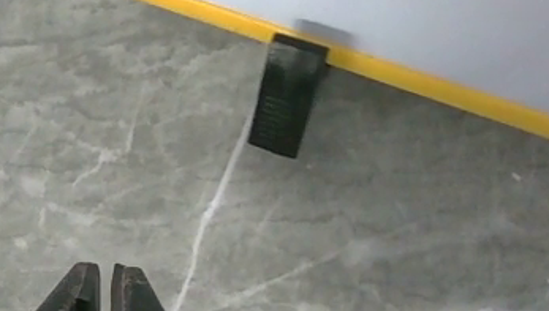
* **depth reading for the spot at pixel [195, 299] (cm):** 20.0
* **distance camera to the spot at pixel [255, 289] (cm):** 19.8
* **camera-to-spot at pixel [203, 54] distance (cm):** 20.1
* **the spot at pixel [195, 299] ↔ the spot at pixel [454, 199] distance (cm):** 7.6
